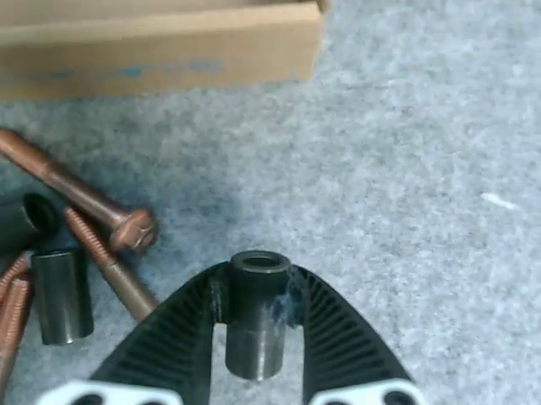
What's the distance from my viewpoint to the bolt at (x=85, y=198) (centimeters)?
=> 14.6 cm
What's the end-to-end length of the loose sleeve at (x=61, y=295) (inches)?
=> 1.4 in
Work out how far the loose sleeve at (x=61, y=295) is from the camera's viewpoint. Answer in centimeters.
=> 14.0 cm
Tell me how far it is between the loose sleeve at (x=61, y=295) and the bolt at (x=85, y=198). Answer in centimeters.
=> 3.7 cm
